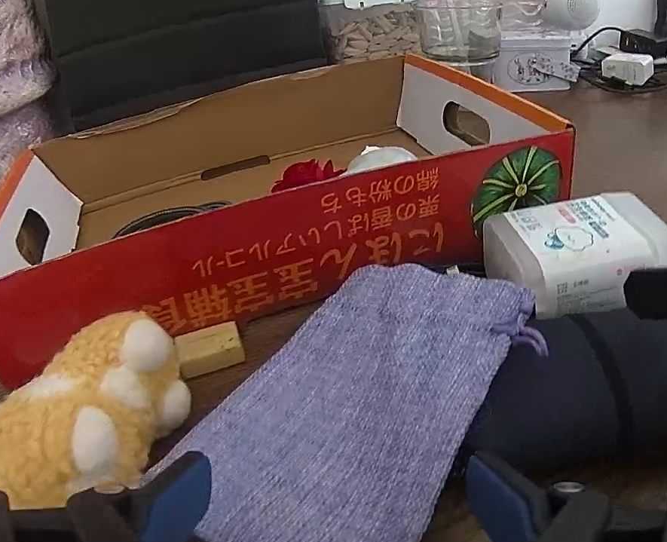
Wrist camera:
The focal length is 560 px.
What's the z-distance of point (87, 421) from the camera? Roughly 16.6 cm.
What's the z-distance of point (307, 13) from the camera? Roughly 50.5 cm.
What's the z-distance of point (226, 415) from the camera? Roughly 20.5 cm.
